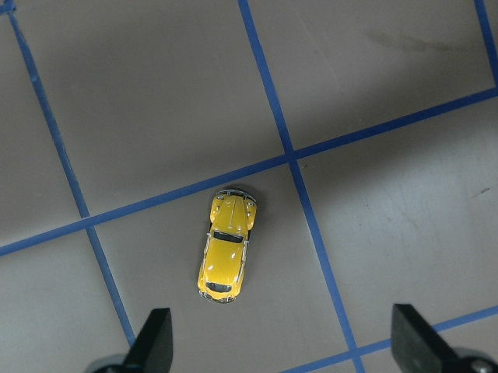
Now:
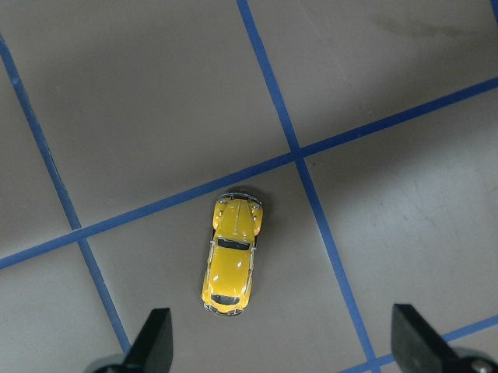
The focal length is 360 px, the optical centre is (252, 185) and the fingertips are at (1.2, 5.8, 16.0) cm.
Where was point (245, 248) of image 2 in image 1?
[238, 241]
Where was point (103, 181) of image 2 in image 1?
[111, 175]
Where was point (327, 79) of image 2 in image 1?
[322, 88]
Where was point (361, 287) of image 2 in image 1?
[345, 281]
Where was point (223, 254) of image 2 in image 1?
[218, 246]
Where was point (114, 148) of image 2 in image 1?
[122, 144]
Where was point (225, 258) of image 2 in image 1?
[220, 249]
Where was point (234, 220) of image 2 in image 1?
[230, 215]
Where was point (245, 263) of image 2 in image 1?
[238, 254]
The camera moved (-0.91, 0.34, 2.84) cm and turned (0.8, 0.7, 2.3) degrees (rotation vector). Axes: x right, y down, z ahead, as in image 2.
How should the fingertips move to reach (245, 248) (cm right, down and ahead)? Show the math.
Match in image 1: (238, 241)
Lens distortion: small
Without the rotation = (238, 241) rotated by (-0.8, -0.7, -2.3) degrees = (236, 247)
Shift in x = 236 - 245 = -9 px, too small to triangulate
Depth by eye ≈ 33.0 cm
Right of the camera = (x - centre x) × depth / focal length = (245 - 252) × 33.0 / 360 = -0.6 cm
Down from the camera = (y - centre y) × depth / focal length = (248 - 185) × 33.0 / 360 = 5.8 cm
Offset = (right, down, depth) - fingertips = (-0.6, 5.8, 33.0) - (1.2, 5.8, 16.0) = (-1.8, 0.0, 17.0) cm
Between the fingers? no
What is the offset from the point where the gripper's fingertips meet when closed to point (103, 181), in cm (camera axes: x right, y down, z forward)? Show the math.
Match in image 1: (111, 175)
Lens distortion: small
Without the rotation = (111, 175) rotated by (-0.8, -0.7, -2.3) degrees = (106, 186)
Shift in y = 186 - 181 = 5 px, too small to triangulate
Depth by eye ≈ 34.9 cm
Right of the camera = (x - centre x) × depth / focal length = (103 - 252) × 34.9 / 360 = -14.4 cm
Down from the camera = (y - centre y) × depth / focal length = (181 - 185) × 34.9 / 360 = -0.4 cm
Offset = (right, down, depth) - fingertips = (-14.4, -0.4, 34.9) - (1.2, 5.8, 16.0) = (-15.6, -6.2, 18.9) cm
Between the fingers? no
